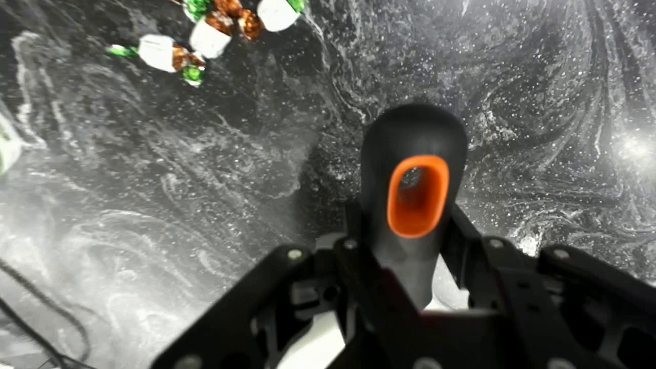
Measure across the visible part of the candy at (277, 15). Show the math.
True size ≈ 2.3 cm
Endpoints: (259, 15), (299, 15)
Size in pixels = 299 − 259 = 40 px
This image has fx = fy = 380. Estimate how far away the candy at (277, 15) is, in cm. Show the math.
Depth = focal length × true size ÷ size in pixels = 380 × 2.3 ÷ 40 = 21.8 cm
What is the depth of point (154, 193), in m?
0.309
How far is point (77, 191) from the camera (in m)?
0.309
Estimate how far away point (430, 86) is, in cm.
26.1
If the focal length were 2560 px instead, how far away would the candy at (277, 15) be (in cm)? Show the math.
Depth = focal length × true size ÷ size in pixels = 2560 × 2.3 ÷ 40 = 147.2 cm
